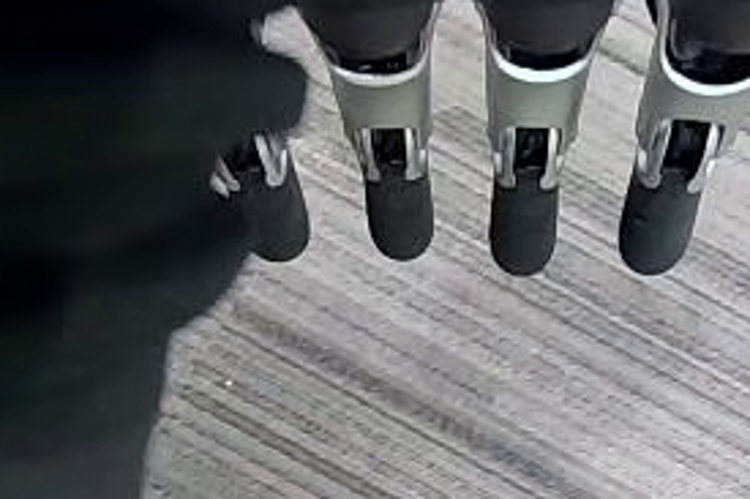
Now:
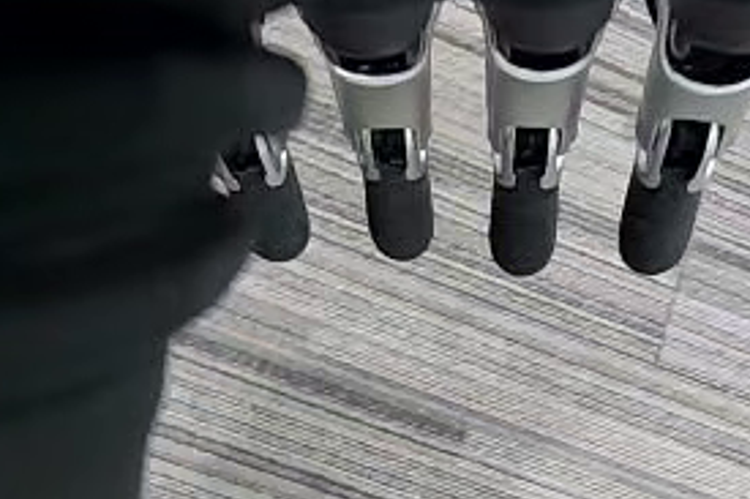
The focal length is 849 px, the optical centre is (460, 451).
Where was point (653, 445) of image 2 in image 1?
out of view
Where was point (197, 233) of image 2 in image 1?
on the gripper
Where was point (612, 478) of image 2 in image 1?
out of view
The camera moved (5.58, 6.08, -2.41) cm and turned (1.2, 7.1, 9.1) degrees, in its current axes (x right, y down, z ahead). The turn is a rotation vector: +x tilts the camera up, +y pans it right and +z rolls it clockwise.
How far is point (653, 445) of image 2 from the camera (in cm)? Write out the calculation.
Same point in image 1: out of view, so can't triangulate
Depth ≈ 64.0 cm
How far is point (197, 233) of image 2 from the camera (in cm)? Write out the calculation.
Same point in image 1: it moves with the camera, so can't triangulate
Depth ≈ 7.1 cm
